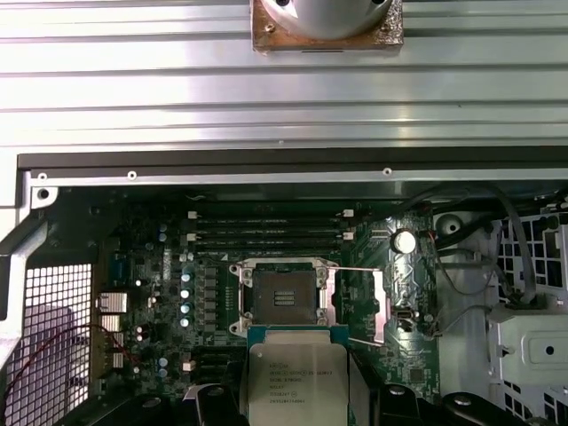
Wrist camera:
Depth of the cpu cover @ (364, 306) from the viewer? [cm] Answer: I'd say 32.9 cm.
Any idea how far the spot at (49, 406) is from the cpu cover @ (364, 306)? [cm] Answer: Roughly 25.9 cm.
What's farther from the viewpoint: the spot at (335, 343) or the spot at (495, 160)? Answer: The spot at (495, 160), it's more distant.
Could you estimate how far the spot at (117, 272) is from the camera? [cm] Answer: Close to 32.7 cm.
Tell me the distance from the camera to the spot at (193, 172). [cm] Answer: Estimated at 19.0 cm.
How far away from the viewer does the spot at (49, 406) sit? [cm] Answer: Roughly 24.3 cm.
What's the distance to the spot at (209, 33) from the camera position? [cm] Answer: About 37.3 cm from the camera.
